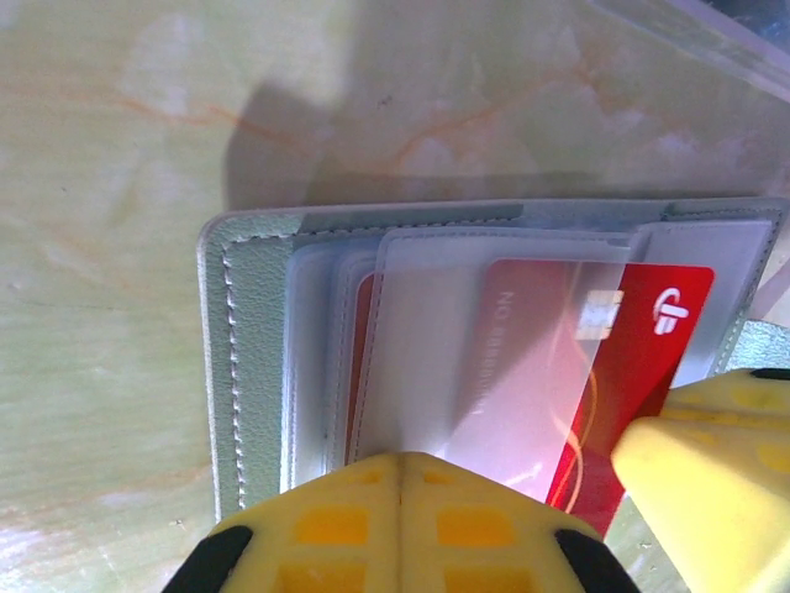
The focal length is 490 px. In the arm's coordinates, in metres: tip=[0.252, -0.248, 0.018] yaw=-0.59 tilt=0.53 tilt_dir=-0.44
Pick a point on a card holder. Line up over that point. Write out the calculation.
Card holder: pixel (253, 372)
Where the gripper would land: (400, 447)
Error right in the image ≈ -0.024 m
Error up in the image ≈ 0.022 m
Image right, in the arm's axes = (cos(yaw), sin(yaw)) = (cos(-0.59), sin(-0.59)) = (0.831, -0.556)
Image up, in the arm's axes = (-sin(yaw), cos(yaw)) = (0.556, 0.831)
Move = error right × image right + error up × image up = -0.024 × (0.831, -0.556) + 0.022 × (0.556, 0.831) = (-0.008, 0.032) m
Goal = tip + move = (0.252, -0.248) + (-0.008, 0.032) = (0.244, -0.216) m
Length of the move = √((-0.008)² + 0.032²) = 0.033 m
Lined up already (within 0.02 m)? 0.033 ≥ 0.02, so no
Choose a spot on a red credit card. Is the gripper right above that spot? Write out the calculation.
Red credit card: pixel (648, 335)
Where the gripper would land: (400, 447)
Error right in the image ≈ 0.054 m
Error up in the image ≈ 0.017 m
Image right, in the arm's axes = (cos(yaw), sin(yaw)) = (cos(-0.59), sin(-0.59)) = (0.831, -0.556)
Image up, in the arm's axes = (-sin(yaw), cos(yaw)) = (0.556, 0.831)
Move = error right × image right + error up × image up = 0.054 × (0.831, -0.556) + 0.017 × (0.556, 0.831) = (0.054, -0.016) m
Goal = tip + move = (0.252, -0.248) + (0.054, -0.016) = (0.306, -0.264) m
Length of the move = √(0.054² + (-0.016)²) = 0.056 m
Lined up (within 0.02 m)? 0.056 ≥ 0.02, so no
